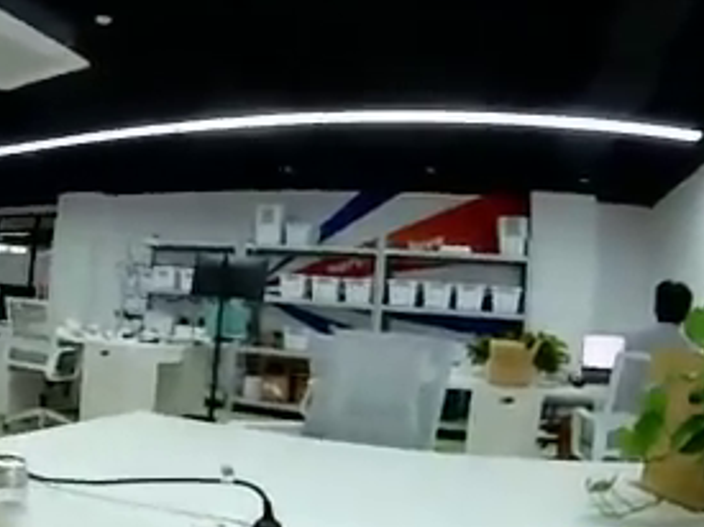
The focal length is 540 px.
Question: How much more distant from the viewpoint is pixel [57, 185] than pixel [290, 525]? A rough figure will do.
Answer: 4.6 metres

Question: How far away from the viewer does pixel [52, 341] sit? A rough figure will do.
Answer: 3.2 metres

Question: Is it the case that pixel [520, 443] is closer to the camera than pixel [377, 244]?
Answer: yes

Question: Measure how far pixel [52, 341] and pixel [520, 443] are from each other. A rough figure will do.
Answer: 3.0 metres

